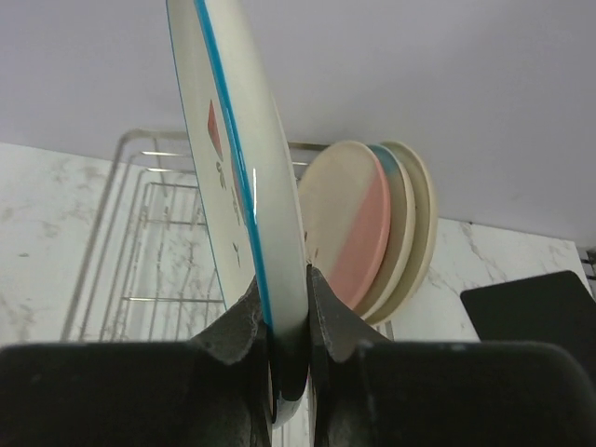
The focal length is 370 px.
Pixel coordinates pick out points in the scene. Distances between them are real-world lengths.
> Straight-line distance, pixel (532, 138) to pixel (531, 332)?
Around 27.0cm.
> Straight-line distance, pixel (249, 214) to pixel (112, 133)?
Around 50.3cm.
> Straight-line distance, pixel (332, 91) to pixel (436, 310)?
Around 32.5cm.
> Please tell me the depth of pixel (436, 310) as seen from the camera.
Pixel (436, 310) sits about 50.6cm away.
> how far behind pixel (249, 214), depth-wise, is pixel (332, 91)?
About 32.4cm.
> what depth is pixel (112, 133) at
Roughly 50.5cm.
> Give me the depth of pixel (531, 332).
Looks like 50.6cm.
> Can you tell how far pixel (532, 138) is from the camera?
Around 43.3cm.
